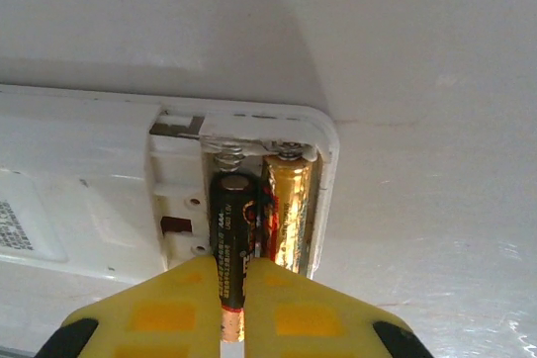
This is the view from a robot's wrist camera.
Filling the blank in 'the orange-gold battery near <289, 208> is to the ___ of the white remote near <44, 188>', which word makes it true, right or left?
Right.
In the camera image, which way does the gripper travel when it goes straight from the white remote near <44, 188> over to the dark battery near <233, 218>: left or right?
Right.
